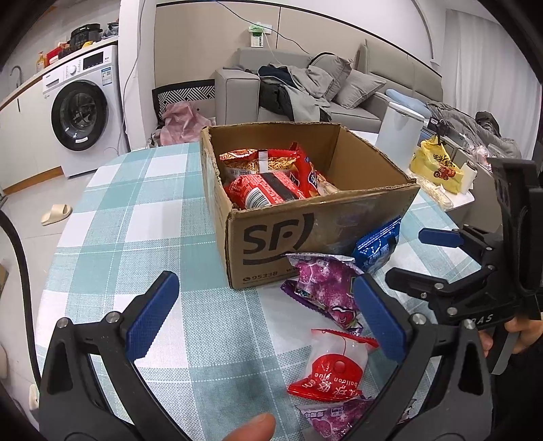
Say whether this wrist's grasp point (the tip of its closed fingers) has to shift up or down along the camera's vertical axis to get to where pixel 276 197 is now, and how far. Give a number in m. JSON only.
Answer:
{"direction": "up", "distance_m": 0.046}

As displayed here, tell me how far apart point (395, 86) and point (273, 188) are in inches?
98.87

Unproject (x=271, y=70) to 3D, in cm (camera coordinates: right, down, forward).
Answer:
(3.8, -97.1, 119.3)

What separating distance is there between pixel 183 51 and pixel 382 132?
1.58 m

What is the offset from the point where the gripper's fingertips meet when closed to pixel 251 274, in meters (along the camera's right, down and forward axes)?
(-0.012, 0.018, 0.043)

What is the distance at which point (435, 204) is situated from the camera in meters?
0.34

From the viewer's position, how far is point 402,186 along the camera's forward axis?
0.537 ft

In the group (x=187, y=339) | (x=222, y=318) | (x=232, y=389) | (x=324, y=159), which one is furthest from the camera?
(x=324, y=159)

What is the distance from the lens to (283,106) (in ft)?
3.42

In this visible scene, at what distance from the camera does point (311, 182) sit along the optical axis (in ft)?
0.80

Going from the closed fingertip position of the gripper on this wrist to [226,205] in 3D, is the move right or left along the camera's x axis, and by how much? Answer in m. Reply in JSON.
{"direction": "left", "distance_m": 0.024}

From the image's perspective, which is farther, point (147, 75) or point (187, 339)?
point (147, 75)

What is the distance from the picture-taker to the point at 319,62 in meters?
1.24

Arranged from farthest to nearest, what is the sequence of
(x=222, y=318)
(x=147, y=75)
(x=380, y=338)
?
(x=147, y=75), (x=222, y=318), (x=380, y=338)

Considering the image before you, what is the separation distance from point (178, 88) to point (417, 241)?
180.1 cm

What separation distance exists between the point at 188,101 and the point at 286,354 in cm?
181.2

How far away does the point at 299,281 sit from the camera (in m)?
0.15

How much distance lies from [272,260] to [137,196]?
0.24 metres

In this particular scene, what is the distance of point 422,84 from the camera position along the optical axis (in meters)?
1.76

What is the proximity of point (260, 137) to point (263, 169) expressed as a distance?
0.187ft

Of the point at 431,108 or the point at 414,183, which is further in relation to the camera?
the point at 431,108

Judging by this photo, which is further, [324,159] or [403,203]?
[324,159]

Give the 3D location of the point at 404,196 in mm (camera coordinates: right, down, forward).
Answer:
(135, -16, 171)

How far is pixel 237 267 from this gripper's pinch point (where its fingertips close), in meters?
0.04

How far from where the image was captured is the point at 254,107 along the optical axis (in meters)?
1.03

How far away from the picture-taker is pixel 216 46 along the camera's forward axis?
1.25 m

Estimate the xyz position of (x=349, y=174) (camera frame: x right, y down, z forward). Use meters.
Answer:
(0.119, -0.053, 0.278)
